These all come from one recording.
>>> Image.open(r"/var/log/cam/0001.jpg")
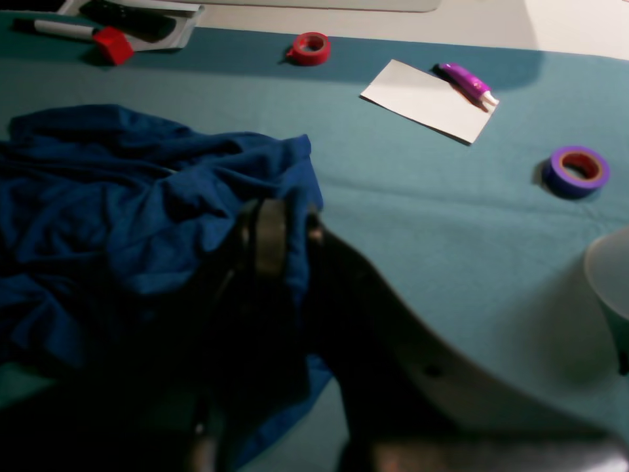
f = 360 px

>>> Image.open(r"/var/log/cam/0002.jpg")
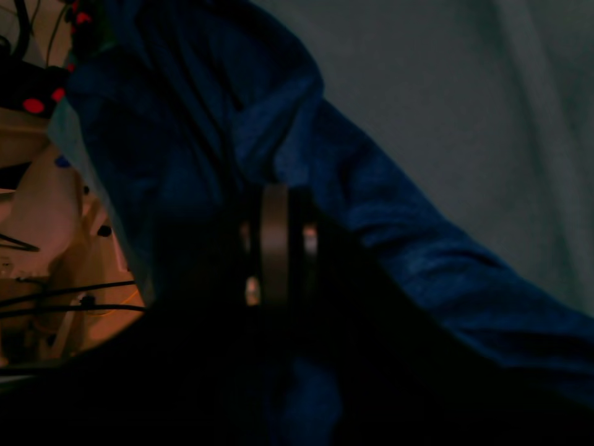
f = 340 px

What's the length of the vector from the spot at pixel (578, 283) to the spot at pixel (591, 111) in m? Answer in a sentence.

As the crow flies, the spot at pixel (578, 283) to the spot at pixel (591, 111) is 0.066 m.

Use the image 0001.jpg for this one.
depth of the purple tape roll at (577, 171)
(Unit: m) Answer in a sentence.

The depth of the purple tape roll at (577, 171) is 0.364 m.

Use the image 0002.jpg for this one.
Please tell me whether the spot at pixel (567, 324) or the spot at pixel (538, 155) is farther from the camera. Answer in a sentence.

Checking the spot at pixel (567, 324) against the spot at pixel (538, 155), the farther from the camera turns out to be the spot at pixel (538, 155).

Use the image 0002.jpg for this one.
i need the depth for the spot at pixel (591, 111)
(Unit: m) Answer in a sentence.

The picture puts the spot at pixel (591, 111) at a depth of 0.131 m.

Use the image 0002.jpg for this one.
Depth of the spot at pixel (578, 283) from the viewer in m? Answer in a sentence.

Relative to the camera, the spot at pixel (578, 283) sits at a depth of 0.125 m.

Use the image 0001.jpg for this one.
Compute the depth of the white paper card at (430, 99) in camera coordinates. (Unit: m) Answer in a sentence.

Measured from the camera, the white paper card at (430, 99) is 0.416 m away.

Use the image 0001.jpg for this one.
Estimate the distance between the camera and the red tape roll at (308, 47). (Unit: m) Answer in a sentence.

Along the camera's viewing axis, the red tape roll at (308, 47) is 0.457 m out.

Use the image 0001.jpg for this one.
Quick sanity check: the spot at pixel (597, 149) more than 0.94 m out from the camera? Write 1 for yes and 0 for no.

0

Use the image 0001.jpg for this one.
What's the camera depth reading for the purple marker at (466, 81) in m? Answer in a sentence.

Seen from the camera, the purple marker at (466, 81) lies at a depth of 0.416 m.

